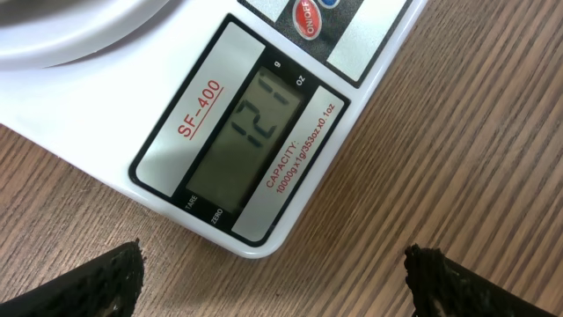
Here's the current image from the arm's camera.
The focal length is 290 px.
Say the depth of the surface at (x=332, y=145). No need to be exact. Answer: 11 centimetres.
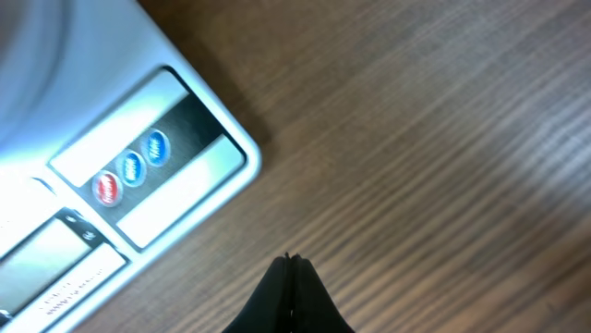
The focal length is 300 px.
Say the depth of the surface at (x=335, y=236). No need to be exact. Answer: 16 centimetres.
